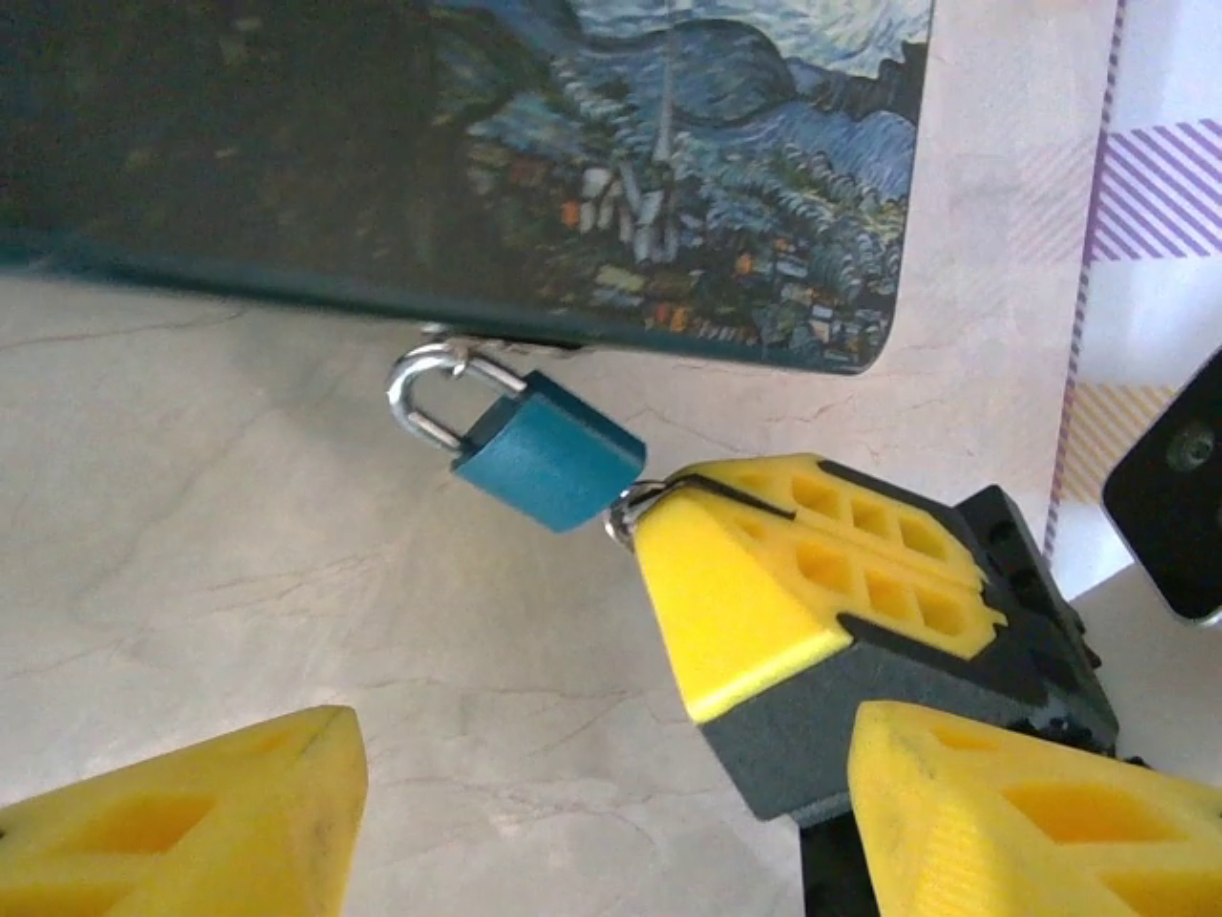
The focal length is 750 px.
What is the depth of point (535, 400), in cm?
11.8
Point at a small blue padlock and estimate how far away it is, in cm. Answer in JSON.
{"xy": [541, 449], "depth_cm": 12.1}
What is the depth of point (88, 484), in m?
0.122
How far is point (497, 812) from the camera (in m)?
0.195
